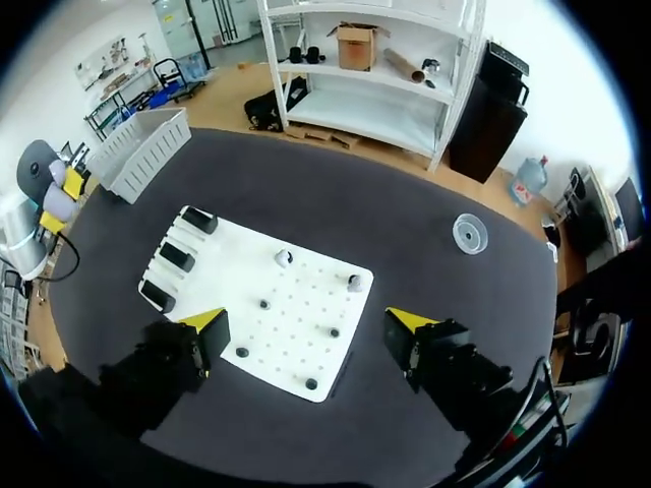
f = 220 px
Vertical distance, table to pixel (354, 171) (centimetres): 0
